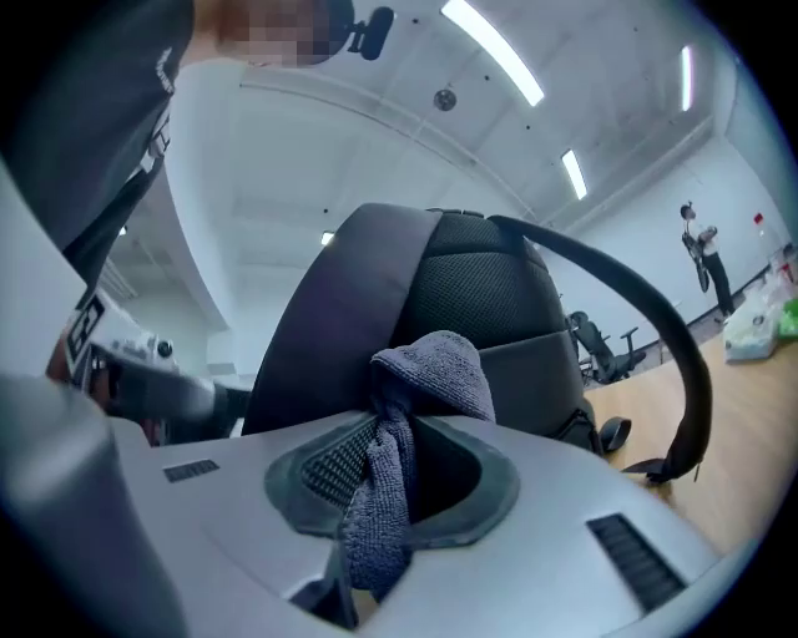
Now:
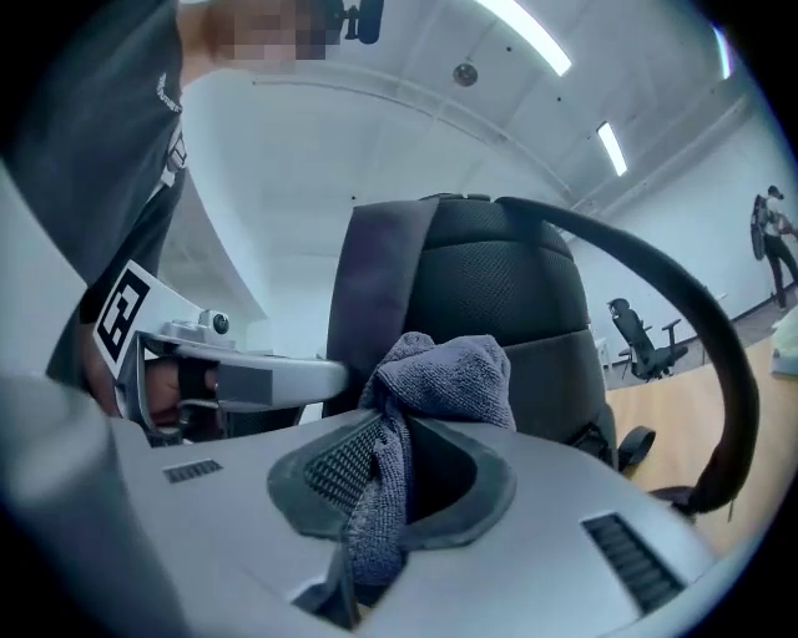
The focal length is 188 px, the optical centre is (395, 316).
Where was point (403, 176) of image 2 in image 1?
[376, 192]
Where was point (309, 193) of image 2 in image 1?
[282, 202]
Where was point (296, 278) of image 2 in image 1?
[261, 289]
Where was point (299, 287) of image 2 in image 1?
[264, 299]
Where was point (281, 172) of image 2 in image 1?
[255, 178]
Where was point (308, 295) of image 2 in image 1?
[273, 308]
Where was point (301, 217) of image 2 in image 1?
[270, 226]
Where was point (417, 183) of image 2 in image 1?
[388, 201]
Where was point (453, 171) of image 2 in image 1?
[424, 191]
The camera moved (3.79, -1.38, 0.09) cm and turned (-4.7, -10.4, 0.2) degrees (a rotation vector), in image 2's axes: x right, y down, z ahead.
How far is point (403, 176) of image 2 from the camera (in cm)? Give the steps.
Same point in image 1: (376, 192)
Lens distortion: too large to triangulate
Depth ~ 226.2 cm
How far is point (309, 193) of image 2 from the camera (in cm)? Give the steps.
Same point in image 1: (282, 202)
Lens distortion: too large to triangulate
Depth ~ 220.9 cm
